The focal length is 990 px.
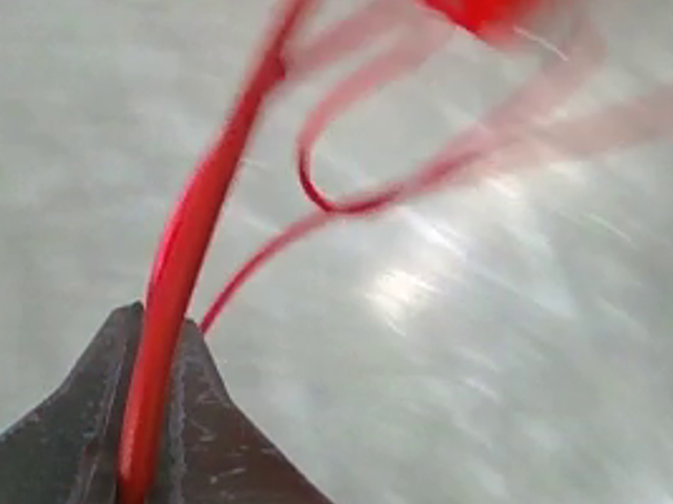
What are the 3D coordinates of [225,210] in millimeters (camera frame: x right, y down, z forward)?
(-55, -20, 478)

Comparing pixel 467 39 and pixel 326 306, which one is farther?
pixel 326 306

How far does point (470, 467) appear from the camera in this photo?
17.36 inches

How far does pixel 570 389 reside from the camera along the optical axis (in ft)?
1.386

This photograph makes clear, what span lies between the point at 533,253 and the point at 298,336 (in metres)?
0.115

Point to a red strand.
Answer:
[200,197]

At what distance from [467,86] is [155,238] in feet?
0.570

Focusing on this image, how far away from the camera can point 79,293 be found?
0.517 metres

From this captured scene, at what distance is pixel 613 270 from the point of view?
1.352 ft

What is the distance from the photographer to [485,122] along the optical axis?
0.427 m

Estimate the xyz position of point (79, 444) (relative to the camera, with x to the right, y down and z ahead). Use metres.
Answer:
(-0.024, 0.018, 0.089)

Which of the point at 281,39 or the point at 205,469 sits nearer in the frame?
the point at 205,469

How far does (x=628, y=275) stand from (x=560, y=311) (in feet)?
0.099

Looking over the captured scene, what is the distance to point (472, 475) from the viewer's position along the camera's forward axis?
17.35 inches

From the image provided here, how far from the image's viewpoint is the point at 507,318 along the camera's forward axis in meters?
0.429

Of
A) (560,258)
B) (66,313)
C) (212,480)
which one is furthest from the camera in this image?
(66,313)

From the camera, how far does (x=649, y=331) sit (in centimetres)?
40.8

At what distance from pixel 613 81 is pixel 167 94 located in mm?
210
